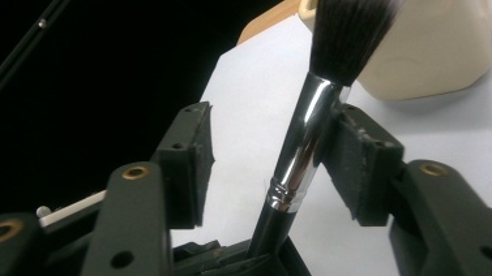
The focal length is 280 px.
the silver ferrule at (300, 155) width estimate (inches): 0.5
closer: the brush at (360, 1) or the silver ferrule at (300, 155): brush
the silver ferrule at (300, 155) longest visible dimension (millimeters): 42
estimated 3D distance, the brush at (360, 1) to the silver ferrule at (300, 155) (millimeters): 44
